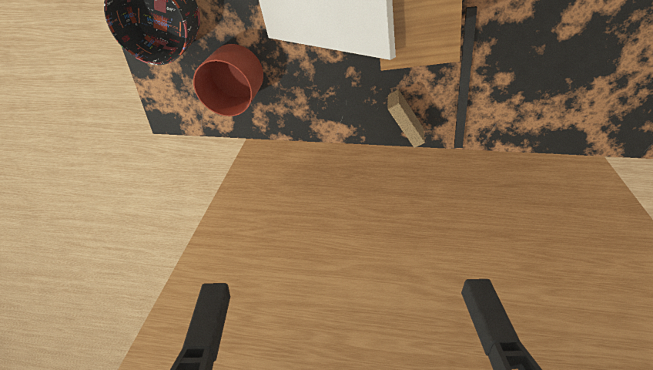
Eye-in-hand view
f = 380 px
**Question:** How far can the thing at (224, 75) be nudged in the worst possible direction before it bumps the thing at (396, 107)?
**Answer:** ~188 mm

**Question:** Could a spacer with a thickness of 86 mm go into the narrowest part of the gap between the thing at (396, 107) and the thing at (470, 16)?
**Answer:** No

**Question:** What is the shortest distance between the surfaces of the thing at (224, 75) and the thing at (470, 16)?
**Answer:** ~282 mm

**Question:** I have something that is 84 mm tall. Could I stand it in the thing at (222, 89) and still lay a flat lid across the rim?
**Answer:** No

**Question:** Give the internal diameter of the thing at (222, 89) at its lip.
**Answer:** ~79 mm

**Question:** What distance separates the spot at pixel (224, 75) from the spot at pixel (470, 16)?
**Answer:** ~350 mm

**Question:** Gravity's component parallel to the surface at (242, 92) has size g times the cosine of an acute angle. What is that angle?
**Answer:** ~90 deg

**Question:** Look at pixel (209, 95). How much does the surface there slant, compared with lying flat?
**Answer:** ~90 deg

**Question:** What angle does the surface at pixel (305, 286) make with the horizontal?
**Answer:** ~90 deg

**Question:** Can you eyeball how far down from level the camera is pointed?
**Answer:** ~50 deg

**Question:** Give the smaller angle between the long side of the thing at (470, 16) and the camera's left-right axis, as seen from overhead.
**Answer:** ~82 deg

